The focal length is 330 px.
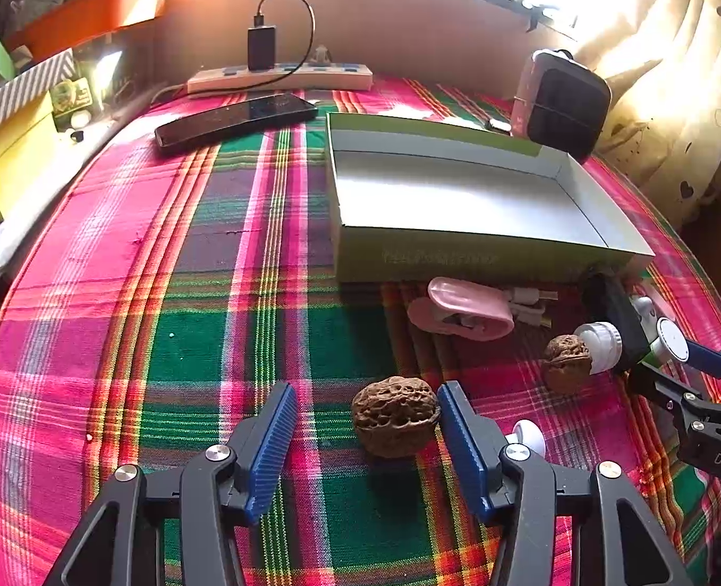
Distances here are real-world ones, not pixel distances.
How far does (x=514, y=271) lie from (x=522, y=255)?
1.3 cm

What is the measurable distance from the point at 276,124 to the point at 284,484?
295 mm

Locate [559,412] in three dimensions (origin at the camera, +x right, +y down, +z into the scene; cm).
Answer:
(9.7, 5.7, 13.1)

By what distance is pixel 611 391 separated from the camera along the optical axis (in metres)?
0.140

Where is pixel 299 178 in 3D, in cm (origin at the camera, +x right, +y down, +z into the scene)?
(-4.4, -8.3, 22.3)

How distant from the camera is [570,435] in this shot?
12.3 cm

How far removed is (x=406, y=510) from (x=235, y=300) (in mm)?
120

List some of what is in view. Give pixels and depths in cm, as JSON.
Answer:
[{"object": "power strip", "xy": [327, 81], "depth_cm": 37.2}, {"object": "black phone", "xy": [236, 120], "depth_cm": 26.2}, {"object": "large brown walnut", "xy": [396, 423], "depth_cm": 10.1}]

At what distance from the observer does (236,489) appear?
66 mm

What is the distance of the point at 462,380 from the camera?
0.454ft

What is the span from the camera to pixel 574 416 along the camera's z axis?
0.426 ft

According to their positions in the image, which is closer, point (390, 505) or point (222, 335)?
point (390, 505)

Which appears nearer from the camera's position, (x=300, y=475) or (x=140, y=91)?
(x=300, y=475)

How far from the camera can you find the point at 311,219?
0.194 metres

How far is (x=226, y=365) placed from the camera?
0.130 metres

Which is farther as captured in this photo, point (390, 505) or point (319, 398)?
point (319, 398)

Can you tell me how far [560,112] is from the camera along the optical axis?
0.913ft

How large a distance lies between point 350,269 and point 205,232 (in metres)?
0.095
